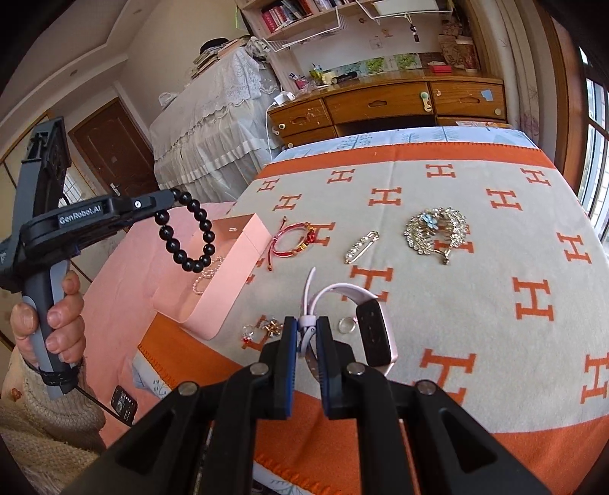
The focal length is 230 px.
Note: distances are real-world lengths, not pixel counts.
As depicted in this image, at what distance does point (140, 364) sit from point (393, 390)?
38.5 cm

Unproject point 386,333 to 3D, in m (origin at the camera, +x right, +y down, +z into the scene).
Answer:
(0.045, 0.040, 0.122)

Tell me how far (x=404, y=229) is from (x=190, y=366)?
0.31 metres

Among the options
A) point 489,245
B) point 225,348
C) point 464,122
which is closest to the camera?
point 489,245

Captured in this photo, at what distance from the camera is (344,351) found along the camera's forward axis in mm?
94

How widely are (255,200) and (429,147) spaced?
0.37 m

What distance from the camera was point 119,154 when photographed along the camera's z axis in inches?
83.89

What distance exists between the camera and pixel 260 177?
21.51 inches

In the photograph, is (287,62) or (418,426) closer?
(418,426)

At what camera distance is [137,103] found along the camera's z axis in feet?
6.27

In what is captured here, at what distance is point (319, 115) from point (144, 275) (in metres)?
1.09

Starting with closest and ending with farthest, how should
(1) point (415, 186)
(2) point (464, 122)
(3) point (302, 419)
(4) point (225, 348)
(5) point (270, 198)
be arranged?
(3) point (302, 419), (4) point (225, 348), (1) point (415, 186), (5) point (270, 198), (2) point (464, 122)

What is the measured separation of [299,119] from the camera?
1.05 meters

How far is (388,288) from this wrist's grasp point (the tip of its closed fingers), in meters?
0.12

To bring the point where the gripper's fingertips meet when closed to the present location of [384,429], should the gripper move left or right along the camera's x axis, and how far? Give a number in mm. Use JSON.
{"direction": "right", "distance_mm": 20}

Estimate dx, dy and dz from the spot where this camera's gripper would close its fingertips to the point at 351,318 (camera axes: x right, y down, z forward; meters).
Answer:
(0.041, 0.015, 0.080)

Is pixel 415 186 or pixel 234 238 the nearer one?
pixel 415 186

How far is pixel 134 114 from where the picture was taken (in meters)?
2.06

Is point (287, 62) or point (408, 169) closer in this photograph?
point (408, 169)

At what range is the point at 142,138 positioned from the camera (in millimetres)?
2345

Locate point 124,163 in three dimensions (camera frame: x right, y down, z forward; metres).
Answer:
(-2.453, -1.343, 2.231)

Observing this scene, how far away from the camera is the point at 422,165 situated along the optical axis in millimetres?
326

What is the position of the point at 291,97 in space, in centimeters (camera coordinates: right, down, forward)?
(-7.2, -87.4, 101.0)

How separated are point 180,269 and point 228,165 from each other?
127.5cm

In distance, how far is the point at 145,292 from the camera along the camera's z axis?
0.71m

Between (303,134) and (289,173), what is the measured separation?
793 mm

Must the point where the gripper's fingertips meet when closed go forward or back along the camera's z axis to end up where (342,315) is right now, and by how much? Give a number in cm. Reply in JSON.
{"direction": "forward", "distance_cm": 8.8}
